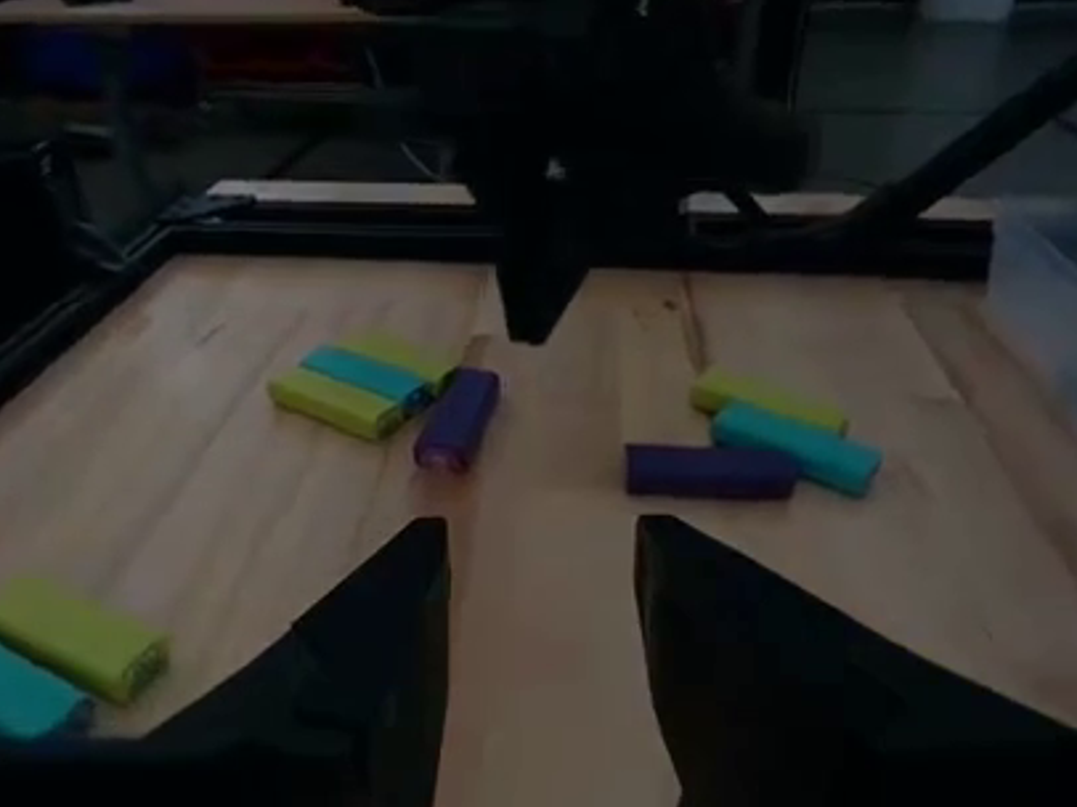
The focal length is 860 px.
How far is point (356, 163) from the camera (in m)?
3.394
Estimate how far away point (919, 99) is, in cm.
380.1
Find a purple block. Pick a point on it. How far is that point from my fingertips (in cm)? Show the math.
Where the fingertips would meet: at (547, 556), depth ~ 11.0 cm
Purple block: at (677, 473), depth ~ 39.3 cm
Forward = object depth - fingertip depth = 39.3 - 11.0 = 28.3 cm
Right of the fingertips ~ 8.6 cm
Down from the fingertips ~ 1.2 cm
Total distance = sqrt(forward**2 + right**2 + down**2) = sqrt(28.3**2 + 8.6**2 + 1.2**2) = 29.6 cm
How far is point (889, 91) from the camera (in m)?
3.907
